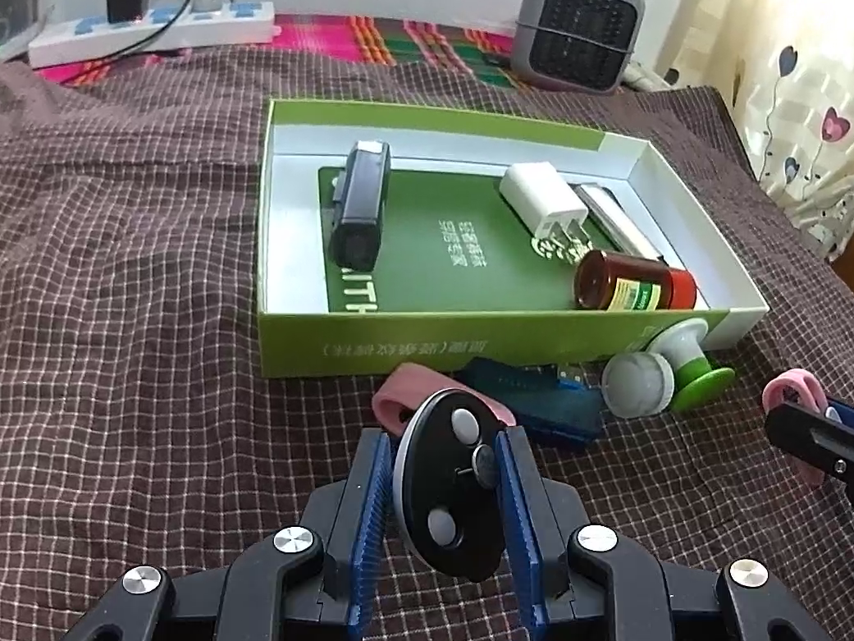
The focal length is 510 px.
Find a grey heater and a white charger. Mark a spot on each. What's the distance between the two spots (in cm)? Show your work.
Grey heater: pixel (579, 25), depth ≈ 40.3 cm
White charger: pixel (542, 201), depth ≈ 25.0 cm
Offset across the image ≈ 22.4 cm
Depth offset = 40.3 - 25.0 = 15.3 cm
Distance = √(offset across the image² + depth offset²) = √(22.4² + 15.3²) = 27.1 cm
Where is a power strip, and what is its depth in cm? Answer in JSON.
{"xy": [152, 29], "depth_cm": 35.5}
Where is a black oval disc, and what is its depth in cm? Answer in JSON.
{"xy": [452, 492], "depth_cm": 10.8}
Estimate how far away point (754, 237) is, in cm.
34.6
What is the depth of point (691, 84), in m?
0.61
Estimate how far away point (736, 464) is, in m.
0.19
